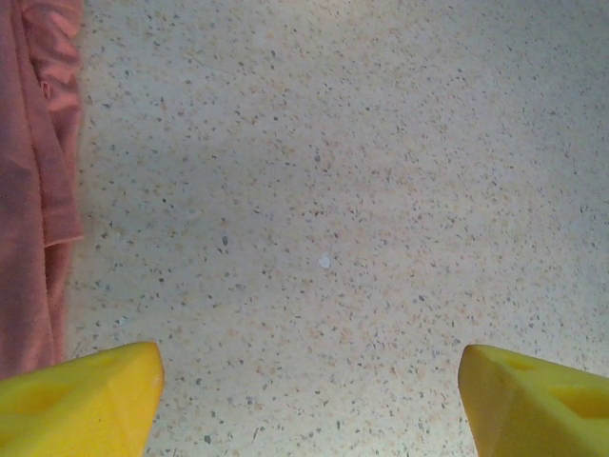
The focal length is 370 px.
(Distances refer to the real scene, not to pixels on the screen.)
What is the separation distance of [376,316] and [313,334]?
1.73 inches

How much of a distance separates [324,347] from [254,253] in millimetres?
70

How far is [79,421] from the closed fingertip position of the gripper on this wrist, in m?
0.05

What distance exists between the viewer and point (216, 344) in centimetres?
20.1

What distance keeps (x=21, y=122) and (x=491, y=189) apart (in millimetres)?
311

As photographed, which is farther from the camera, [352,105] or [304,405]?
[352,105]

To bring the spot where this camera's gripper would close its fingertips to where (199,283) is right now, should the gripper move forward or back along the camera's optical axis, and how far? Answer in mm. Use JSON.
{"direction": "forward", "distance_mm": 114}

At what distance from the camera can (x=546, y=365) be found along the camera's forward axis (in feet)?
0.25

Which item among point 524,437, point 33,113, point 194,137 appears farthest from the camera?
point 194,137

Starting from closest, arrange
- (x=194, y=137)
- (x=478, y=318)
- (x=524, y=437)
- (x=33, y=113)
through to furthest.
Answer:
(x=524, y=437) → (x=33, y=113) → (x=194, y=137) → (x=478, y=318)

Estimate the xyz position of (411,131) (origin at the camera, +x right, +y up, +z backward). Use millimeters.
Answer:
(83, 74, -285)

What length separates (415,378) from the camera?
0.23 meters

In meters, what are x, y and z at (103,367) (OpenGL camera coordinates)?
(-0.041, -0.029, -0.076)

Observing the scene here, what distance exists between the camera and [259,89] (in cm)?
25.2

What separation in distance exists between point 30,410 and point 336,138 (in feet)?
0.75

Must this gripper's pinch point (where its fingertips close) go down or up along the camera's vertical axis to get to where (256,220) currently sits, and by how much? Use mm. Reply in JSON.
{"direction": "up", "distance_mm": 39}

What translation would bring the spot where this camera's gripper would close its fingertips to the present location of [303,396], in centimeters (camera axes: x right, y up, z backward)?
(-0.2, -6.1, -11.6)

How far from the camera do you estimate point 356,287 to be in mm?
237

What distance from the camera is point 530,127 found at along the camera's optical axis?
33.3cm

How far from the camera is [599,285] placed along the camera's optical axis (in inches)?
12.16

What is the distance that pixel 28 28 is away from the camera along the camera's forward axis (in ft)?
0.63

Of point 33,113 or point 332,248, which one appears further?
point 332,248

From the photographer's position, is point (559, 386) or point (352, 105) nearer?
point (559, 386)

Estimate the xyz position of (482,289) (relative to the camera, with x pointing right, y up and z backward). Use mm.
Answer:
(130, -45, -268)

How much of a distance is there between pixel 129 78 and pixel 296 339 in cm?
18.7

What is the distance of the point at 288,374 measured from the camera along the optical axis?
0.21 metres

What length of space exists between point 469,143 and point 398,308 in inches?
6.13
